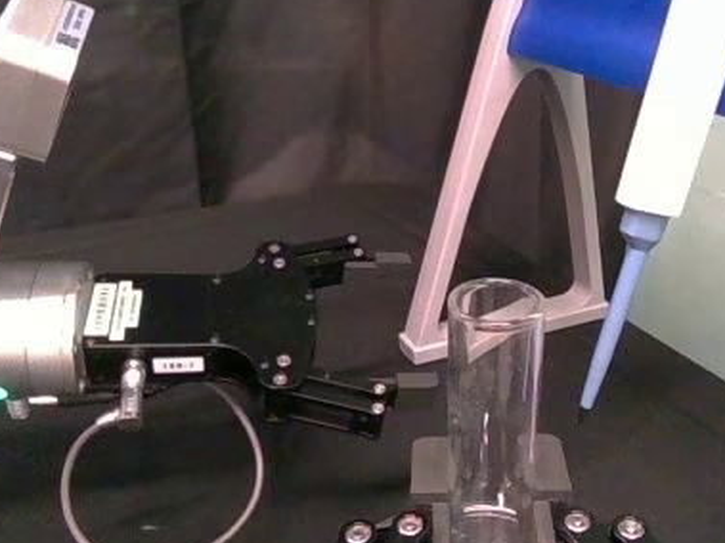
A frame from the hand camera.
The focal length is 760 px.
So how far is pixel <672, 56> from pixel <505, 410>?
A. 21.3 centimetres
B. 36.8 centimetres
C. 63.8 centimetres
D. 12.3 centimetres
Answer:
A
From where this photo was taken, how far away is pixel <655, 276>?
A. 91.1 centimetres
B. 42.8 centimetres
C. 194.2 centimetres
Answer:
A
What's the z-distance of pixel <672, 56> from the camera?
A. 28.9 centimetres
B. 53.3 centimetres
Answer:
A
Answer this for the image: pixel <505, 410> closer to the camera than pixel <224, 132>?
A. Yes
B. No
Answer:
A
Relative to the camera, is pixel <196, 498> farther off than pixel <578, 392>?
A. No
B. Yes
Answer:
A
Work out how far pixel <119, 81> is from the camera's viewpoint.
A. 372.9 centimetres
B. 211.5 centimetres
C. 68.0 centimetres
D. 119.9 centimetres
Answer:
C
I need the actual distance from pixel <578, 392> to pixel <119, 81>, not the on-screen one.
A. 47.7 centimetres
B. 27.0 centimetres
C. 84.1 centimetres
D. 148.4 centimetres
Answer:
A
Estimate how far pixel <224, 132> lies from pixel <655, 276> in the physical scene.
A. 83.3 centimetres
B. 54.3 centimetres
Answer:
B
